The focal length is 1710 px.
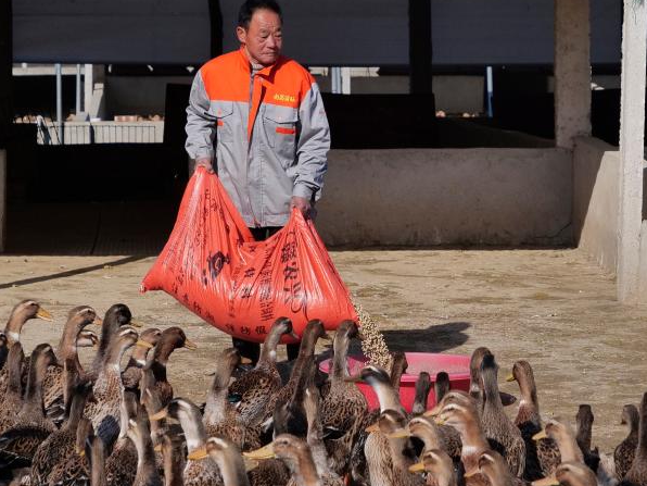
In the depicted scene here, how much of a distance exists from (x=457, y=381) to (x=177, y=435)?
193 centimetres

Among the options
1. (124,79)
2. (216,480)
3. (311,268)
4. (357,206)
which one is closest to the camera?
(216,480)

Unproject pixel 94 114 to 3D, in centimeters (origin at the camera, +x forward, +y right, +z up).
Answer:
(3530, -467, 262)

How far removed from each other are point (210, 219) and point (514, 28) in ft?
29.4

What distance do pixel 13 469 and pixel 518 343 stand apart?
445cm

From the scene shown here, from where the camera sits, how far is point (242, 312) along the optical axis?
951cm

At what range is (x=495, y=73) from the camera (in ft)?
101

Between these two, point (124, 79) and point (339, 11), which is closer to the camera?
point (339, 11)

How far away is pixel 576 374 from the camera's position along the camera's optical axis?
10255 millimetres

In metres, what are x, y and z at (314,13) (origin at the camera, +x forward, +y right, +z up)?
(17.62, -0.09, 2.35)

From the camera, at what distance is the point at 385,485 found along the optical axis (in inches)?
291

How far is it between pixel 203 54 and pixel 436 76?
18477mm

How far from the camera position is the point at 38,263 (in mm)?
14664

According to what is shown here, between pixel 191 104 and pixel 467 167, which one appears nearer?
pixel 191 104

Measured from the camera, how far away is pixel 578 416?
8156 millimetres

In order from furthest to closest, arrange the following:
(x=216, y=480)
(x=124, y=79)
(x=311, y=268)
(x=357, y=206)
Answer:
(x=124, y=79) > (x=357, y=206) > (x=311, y=268) > (x=216, y=480)

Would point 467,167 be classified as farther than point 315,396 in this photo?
Yes

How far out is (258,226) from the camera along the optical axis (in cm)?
985

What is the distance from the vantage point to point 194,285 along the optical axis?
9.59 meters

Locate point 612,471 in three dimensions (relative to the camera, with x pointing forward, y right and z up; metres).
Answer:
(7.64, 1.30, -1.02)

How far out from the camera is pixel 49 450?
751 centimetres

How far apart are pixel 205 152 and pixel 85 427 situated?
2766 millimetres

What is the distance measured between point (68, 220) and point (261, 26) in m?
8.56
